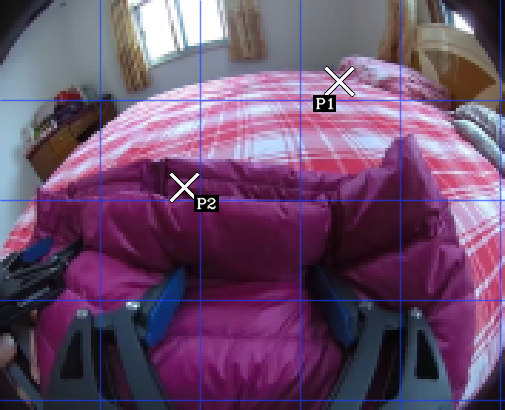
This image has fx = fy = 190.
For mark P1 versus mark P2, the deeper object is mark P1.
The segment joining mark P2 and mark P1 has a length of 82 cm.
